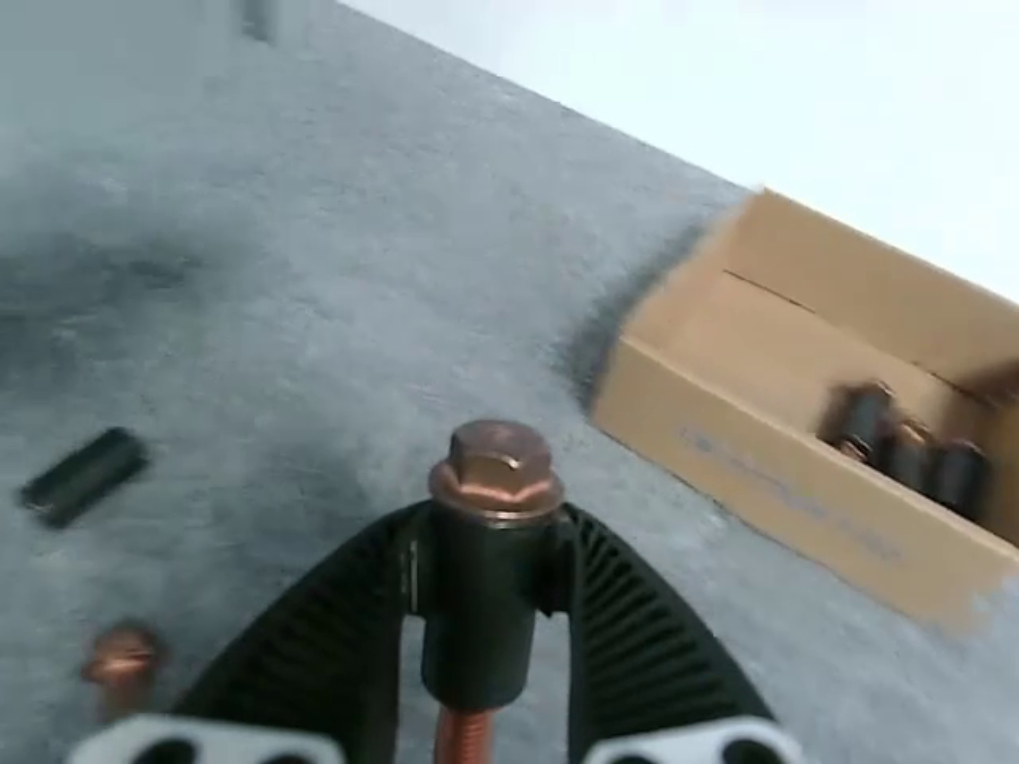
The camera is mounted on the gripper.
Query: Estimate how far the black sleeve located at (483, 629) lies from the loose sleeve located at (83, 473) in the physical scene. No need to be exact.
Result: 7 inches.
